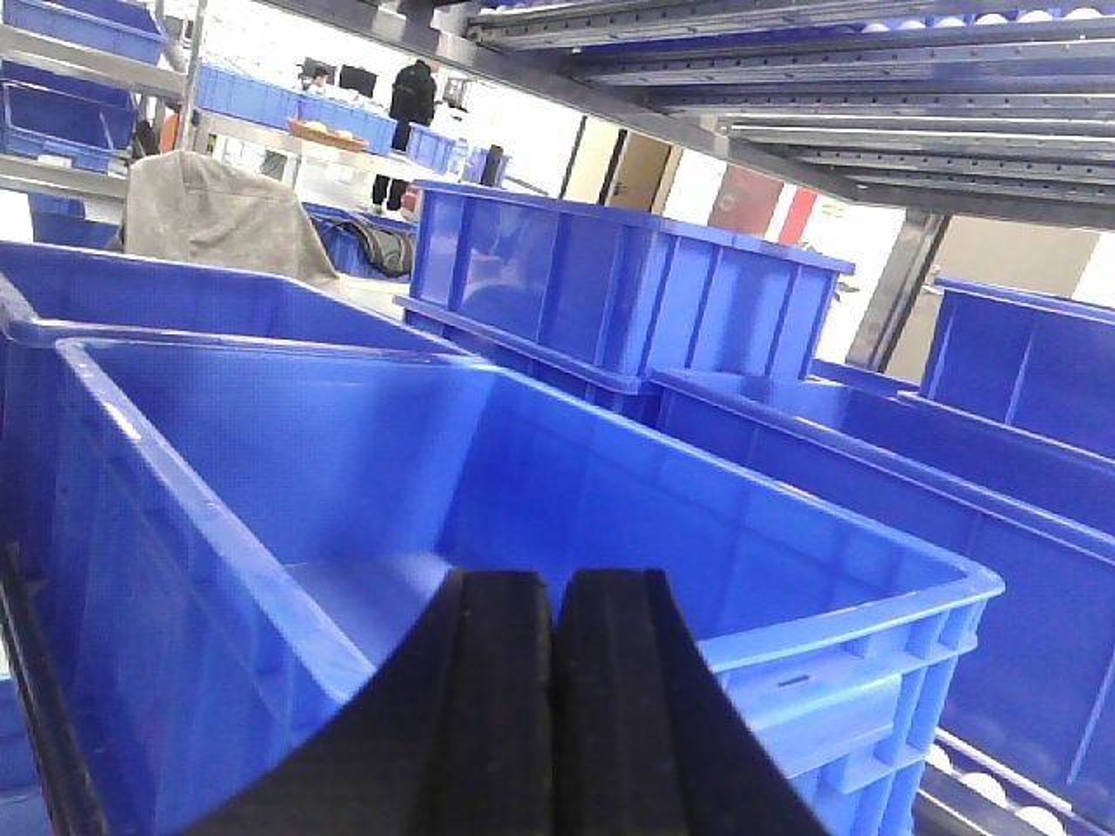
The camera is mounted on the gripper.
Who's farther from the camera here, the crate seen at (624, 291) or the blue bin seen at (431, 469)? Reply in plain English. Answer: For the crate seen at (624, 291) versus the blue bin seen at (431, 469), the deeper object is the crate.
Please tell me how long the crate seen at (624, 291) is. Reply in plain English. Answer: The physical length of the crate seen at (624, 291) comes to roughly 52.3cm.
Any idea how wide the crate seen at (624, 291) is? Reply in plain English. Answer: Side to side, the width of the crate seen at (624, 291) is about 15.7cm.
